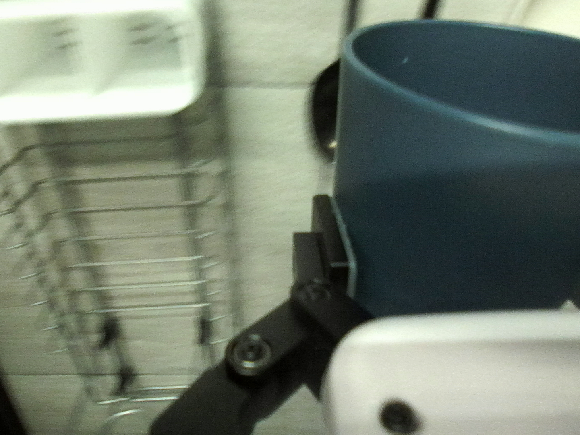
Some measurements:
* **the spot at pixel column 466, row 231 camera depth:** 102 millimeters
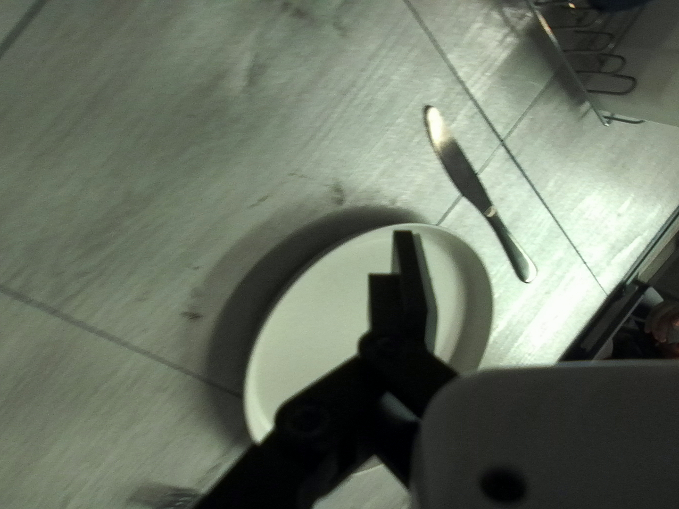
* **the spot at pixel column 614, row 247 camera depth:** 609 millimeters
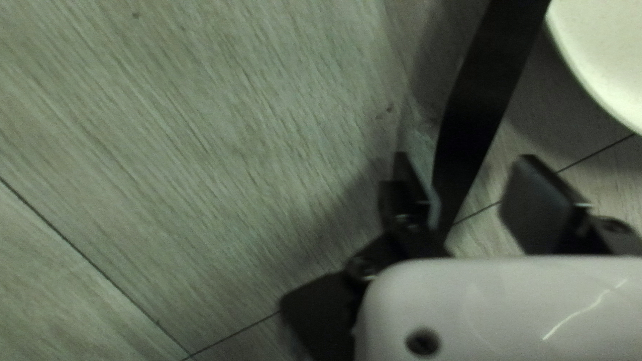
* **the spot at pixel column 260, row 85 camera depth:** 146 millimeters
